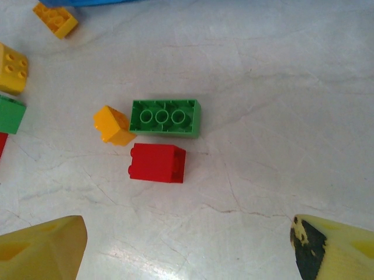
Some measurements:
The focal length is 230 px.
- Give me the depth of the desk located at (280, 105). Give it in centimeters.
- About 20.0 cm from the camera.
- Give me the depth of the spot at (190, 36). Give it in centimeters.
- About 24.2 cm from the camera.
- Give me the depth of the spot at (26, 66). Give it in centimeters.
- About 30.8 cm from the camera.
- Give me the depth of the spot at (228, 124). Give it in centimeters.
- About 21.1 cm from the camera.
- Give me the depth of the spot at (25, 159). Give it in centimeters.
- About 28.2 cm from the camera.
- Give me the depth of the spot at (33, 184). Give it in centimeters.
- About 27.0 cm from the camera.
